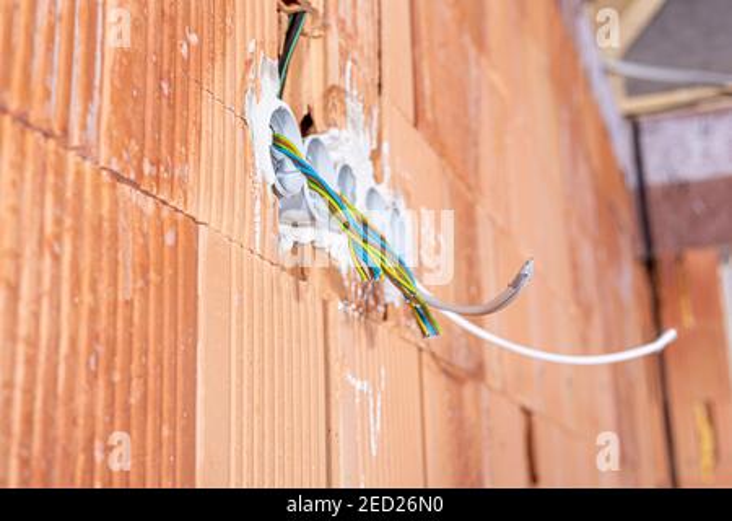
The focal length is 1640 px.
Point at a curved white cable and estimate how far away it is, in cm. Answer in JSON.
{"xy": [563, 359], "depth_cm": 140.3}
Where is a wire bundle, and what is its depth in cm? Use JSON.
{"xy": [363, 240], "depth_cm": 120.5}
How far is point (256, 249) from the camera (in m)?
1.124
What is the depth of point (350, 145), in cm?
129.3
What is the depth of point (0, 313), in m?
0.892
